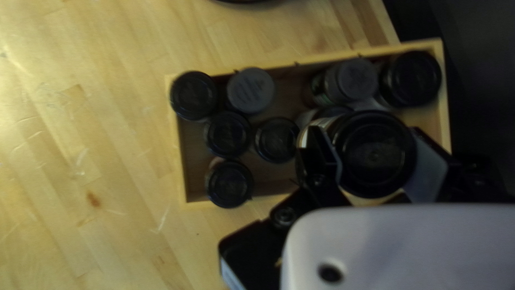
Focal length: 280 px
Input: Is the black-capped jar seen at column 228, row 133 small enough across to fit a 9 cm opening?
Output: yes
